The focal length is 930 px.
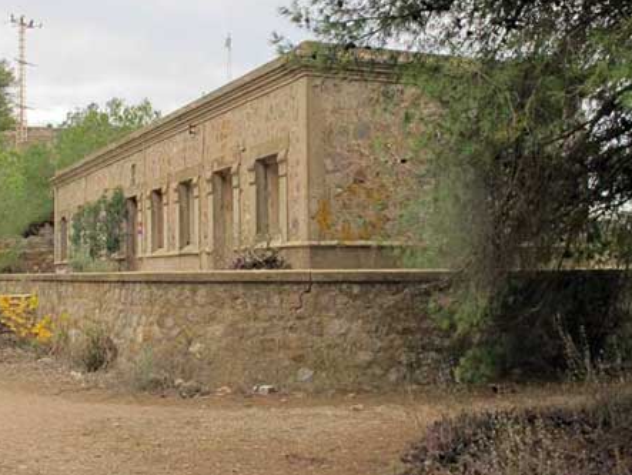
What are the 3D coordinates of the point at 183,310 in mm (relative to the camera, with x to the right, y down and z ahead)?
(-1636, 897, 11373)

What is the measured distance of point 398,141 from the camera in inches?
548

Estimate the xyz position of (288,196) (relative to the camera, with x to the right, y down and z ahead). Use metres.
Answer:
(-0.43, -0.64, 14.50)

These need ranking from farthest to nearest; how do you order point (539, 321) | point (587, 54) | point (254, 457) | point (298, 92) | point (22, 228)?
point (22, 228) > point (298, 92) > point (539, 321) > point (254, 457) > point (587, 54)

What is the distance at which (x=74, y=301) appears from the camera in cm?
1493

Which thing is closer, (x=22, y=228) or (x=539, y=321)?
(x=539, y=321)

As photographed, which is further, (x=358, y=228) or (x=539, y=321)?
(x=358, y=228)

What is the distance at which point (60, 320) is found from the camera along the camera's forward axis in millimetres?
15482

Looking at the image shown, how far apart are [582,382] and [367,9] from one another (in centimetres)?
540

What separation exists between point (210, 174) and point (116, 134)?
18245mm

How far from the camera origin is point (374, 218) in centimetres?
1434

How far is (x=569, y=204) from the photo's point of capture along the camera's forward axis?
7.58m

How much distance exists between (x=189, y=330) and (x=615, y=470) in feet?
22.4

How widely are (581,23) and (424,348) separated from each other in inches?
217

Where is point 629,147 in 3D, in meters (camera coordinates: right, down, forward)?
(2.32, -0.67, 7.16)

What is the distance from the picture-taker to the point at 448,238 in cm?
840

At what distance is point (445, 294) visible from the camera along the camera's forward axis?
10167mm

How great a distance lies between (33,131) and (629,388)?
5462 centimetres

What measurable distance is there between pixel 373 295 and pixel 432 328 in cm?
85

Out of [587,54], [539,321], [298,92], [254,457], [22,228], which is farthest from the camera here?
[22,228]

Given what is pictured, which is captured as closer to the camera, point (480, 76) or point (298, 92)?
point (480, 76)

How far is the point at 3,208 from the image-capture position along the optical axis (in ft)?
83.1

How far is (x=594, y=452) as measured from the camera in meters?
5.68
